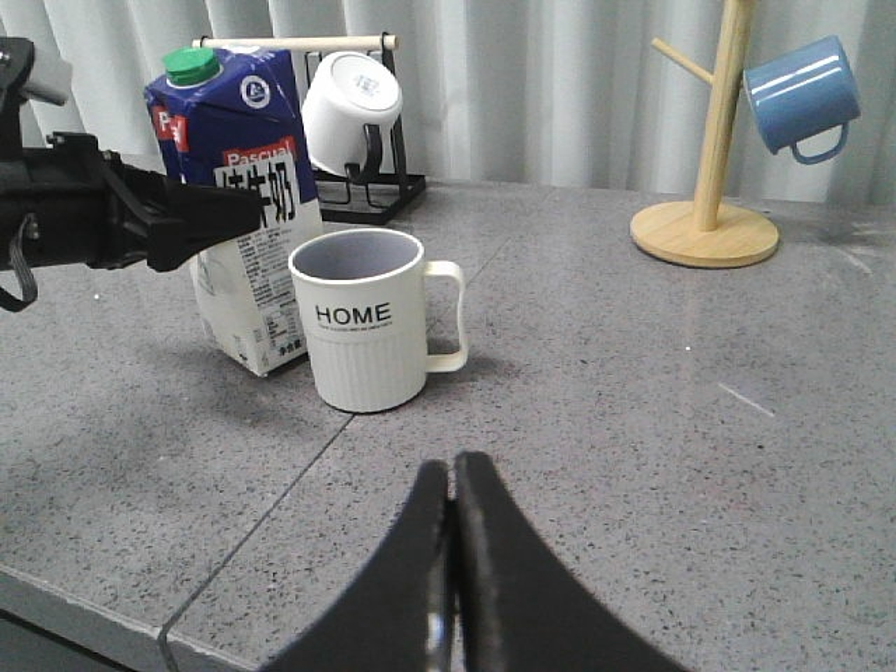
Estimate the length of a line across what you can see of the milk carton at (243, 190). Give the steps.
Real span ~ 20.3 cm
Edges: (211, 49), (283, 363)
Span in pixels = sqrt((283 - 211)**2 + (363 - 49)**2) = 322 px
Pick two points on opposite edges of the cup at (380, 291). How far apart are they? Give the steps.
Real span ~ 11.3 cm
Edges: (367, 228), (404, 400)
Span in pixels = sqrt((404 - 367)**2 + (400 - 228)**2) = 176 px
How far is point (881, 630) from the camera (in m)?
0.290
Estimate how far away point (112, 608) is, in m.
0.322
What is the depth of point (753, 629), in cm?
29.5
